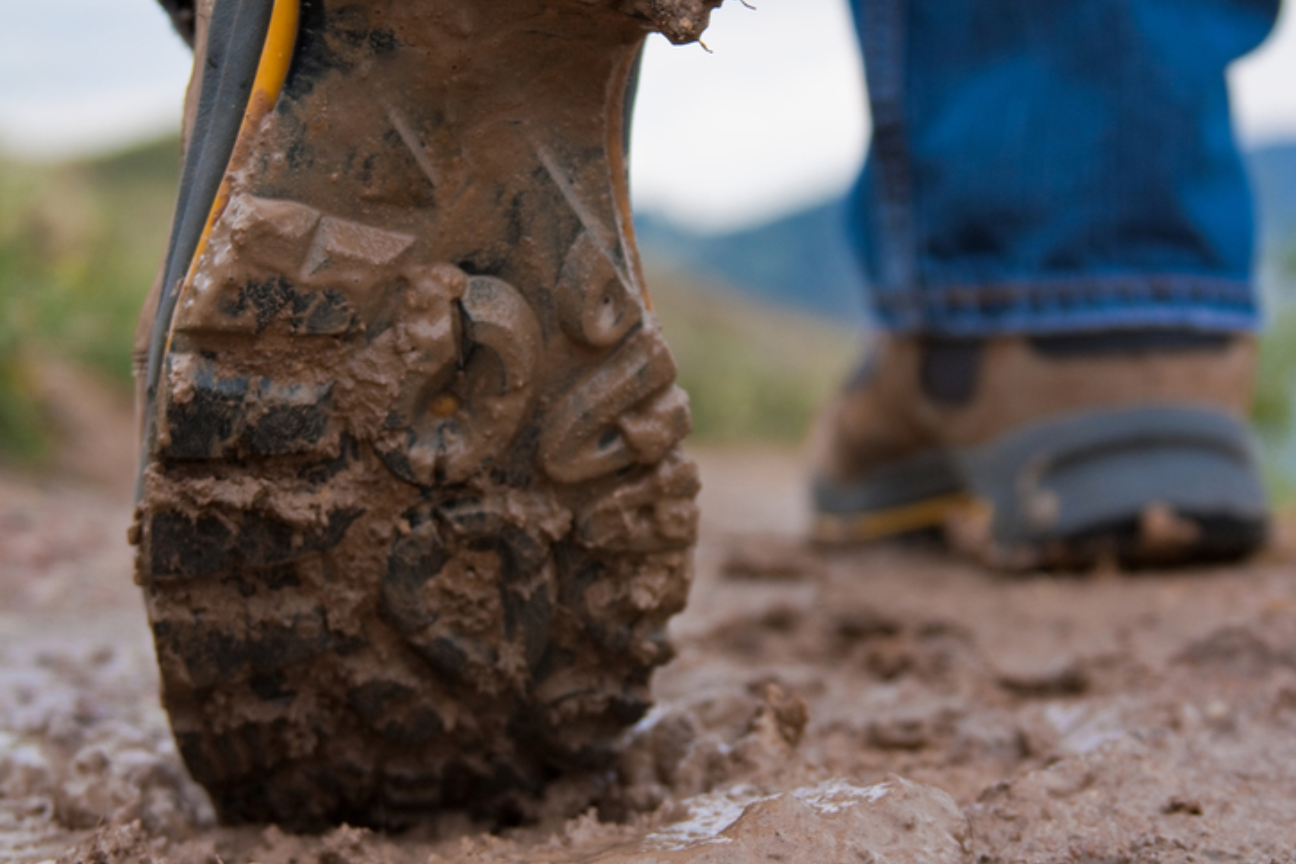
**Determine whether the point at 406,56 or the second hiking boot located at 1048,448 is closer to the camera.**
point at 406,56

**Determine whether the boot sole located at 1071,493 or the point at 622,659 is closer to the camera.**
point at 622,659

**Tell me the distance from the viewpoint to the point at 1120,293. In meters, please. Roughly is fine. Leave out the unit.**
0.58

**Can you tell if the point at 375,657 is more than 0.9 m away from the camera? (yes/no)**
no

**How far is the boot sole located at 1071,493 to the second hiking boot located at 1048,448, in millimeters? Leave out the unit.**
17

